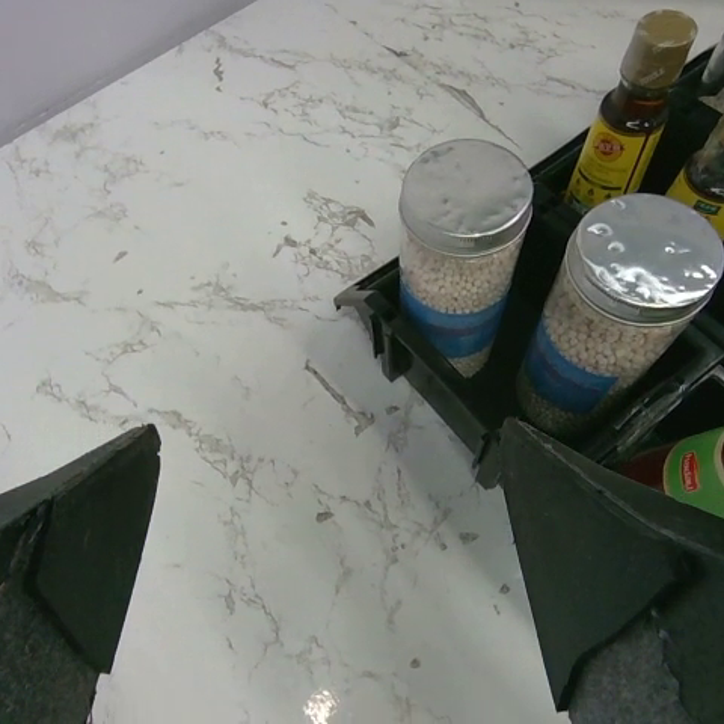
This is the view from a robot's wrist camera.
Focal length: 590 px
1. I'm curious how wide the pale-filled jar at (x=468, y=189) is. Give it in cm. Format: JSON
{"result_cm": 5.5}
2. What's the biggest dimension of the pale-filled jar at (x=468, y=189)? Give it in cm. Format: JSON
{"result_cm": 10.4}
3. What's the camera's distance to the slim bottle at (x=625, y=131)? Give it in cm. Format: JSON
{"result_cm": 32.7}
